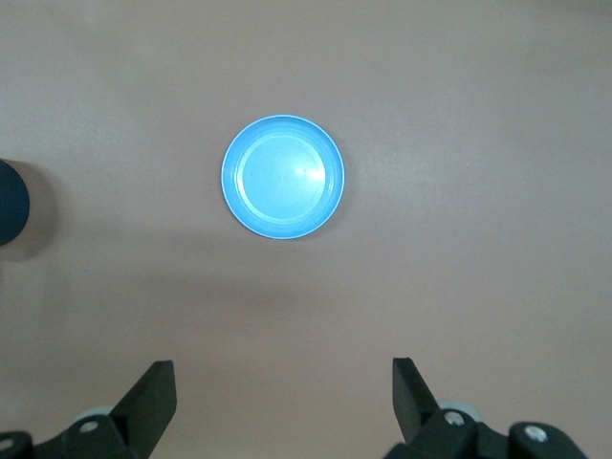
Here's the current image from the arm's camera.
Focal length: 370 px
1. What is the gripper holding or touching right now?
The gripper isn't holding or touching anything.
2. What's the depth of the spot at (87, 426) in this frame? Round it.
The camera sees the spot at (87, 426) at a depth of 10 centimeters.
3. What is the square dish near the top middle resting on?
The dish is round, not square; it rests on a plain, greyish-beige surface.
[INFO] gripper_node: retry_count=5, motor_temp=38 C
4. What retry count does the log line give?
The log line gives a retry count of 5.
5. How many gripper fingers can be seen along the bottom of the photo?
Two
